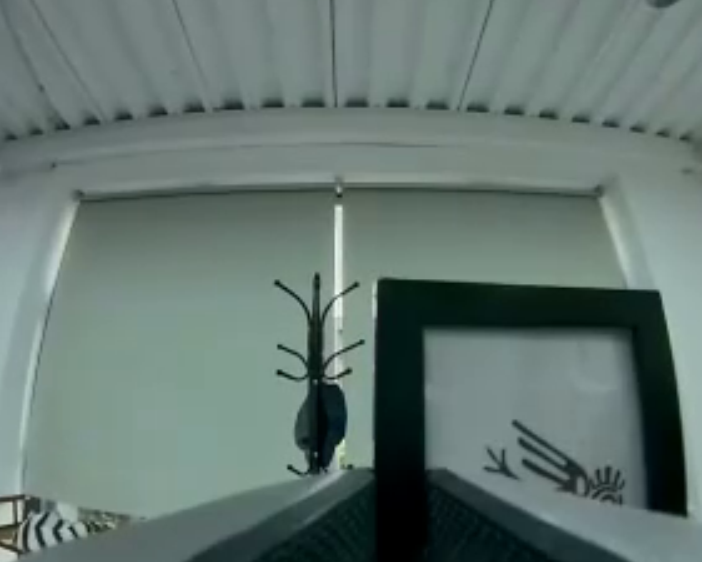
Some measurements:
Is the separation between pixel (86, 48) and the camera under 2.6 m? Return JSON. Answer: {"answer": true}
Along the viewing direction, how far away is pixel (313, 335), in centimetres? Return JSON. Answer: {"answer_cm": 131.6}
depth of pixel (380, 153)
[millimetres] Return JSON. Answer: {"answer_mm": 2059}
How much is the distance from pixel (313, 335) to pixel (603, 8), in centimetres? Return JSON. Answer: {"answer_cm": 196.6}
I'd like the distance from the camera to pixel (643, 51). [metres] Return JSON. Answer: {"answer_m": 1.456}
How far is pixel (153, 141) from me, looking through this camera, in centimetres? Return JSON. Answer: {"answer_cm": 200.0}
